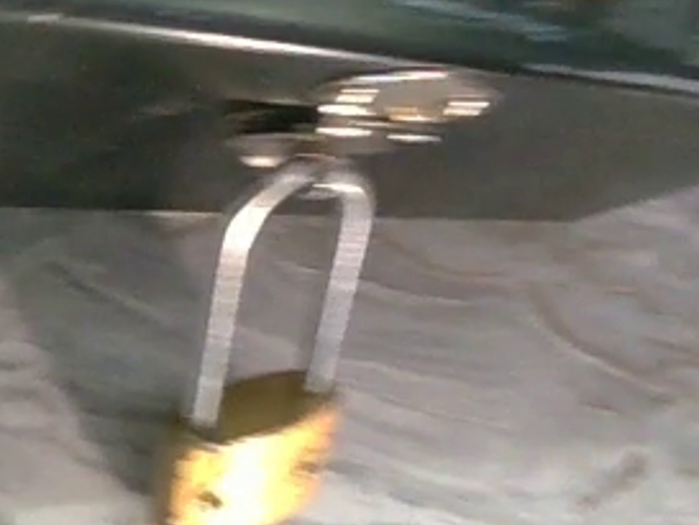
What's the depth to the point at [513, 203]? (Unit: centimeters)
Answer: 21.2 cm
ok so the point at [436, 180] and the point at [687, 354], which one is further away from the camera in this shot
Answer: the point at [687, 354]
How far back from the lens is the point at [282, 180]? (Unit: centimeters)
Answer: 13.2 cm
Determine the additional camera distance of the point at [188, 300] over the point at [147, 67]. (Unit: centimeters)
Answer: 8.1 cm
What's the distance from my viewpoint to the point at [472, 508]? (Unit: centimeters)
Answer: 21.2 cm
